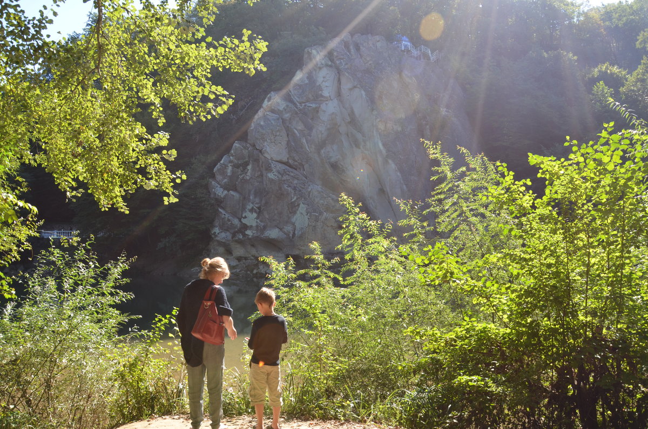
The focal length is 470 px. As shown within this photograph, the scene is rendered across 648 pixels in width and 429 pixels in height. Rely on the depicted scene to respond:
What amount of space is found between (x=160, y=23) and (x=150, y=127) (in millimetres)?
27699

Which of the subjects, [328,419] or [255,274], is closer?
[328,419]

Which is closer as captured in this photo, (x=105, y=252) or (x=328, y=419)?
(x=328, y=419)

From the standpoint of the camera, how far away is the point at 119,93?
5273 millimetres

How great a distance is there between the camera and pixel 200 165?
105 feet

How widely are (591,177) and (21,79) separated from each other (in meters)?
5.31

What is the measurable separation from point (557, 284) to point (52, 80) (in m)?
5.29

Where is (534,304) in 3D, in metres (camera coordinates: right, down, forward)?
(1.66, 0.71, 3.70)

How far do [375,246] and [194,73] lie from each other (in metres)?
3.43

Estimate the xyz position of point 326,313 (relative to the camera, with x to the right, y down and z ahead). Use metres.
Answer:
(0.04, 1.25, 5.95)

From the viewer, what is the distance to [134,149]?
5719 mm

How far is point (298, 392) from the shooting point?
5.14 meters

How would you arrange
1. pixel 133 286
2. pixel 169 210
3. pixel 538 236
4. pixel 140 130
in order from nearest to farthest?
1. pixel 538 236
2. pixel 140 130
3. pixel 133 286
4. pixel 169 210

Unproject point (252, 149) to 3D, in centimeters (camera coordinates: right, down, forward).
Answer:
(-418, -382, 2762)

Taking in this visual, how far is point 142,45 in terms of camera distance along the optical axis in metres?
5.60

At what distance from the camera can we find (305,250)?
1039 inches

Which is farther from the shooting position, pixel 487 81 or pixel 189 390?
pixel 487 81

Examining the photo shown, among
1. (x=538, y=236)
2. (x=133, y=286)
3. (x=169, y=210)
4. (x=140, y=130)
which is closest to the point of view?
(x=538, y=236)

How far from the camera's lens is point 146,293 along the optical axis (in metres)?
22.9

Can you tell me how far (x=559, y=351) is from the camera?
359 cm

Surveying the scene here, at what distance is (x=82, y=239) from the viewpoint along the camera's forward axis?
32875mm

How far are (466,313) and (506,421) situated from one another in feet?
3.33

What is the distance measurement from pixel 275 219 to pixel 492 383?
24.0 metres
